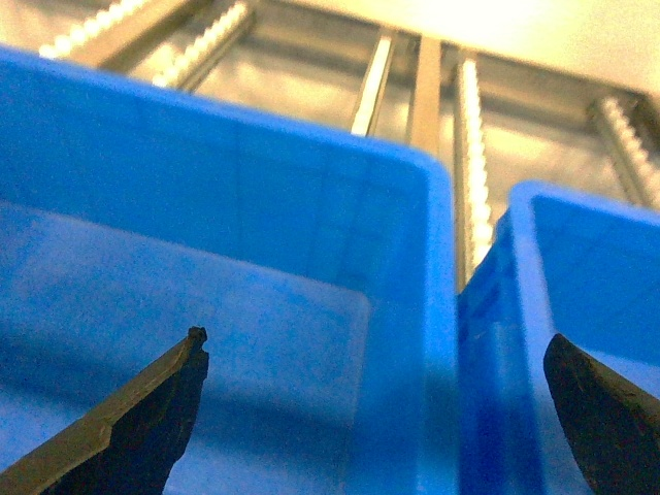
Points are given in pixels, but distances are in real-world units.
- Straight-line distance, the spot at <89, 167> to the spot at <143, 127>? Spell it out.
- Three inches.
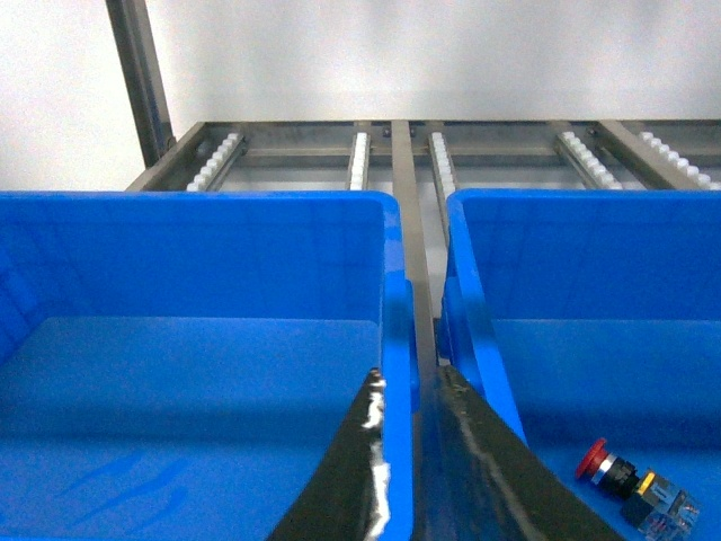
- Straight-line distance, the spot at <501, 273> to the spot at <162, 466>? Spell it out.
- Fifteen inches.
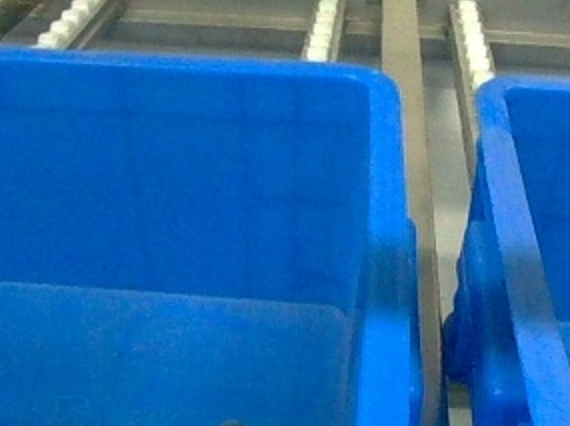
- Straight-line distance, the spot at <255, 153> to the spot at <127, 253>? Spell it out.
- Four inches.
